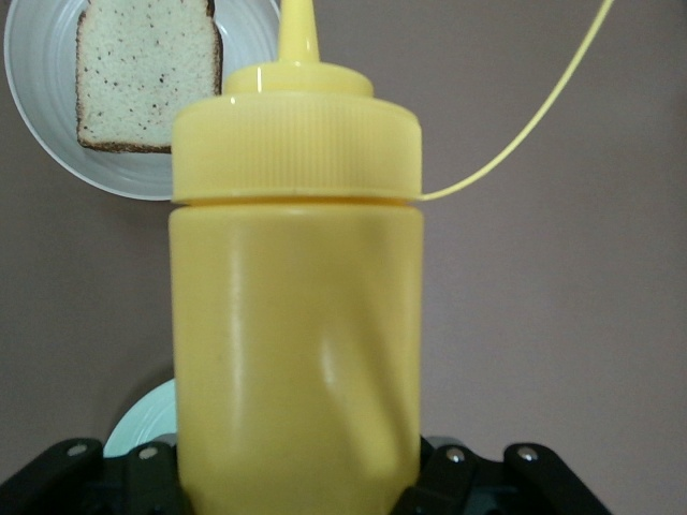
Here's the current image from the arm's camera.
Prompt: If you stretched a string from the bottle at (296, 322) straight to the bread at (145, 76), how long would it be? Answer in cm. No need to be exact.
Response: 31 cm

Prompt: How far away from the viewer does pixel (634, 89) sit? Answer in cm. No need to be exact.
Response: 37 cm

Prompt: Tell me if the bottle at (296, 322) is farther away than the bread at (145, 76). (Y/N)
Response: N

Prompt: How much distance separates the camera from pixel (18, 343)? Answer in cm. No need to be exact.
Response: 32 cm

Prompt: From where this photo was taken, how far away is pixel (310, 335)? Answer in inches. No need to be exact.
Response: 3 in

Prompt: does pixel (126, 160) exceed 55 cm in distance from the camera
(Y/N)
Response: N

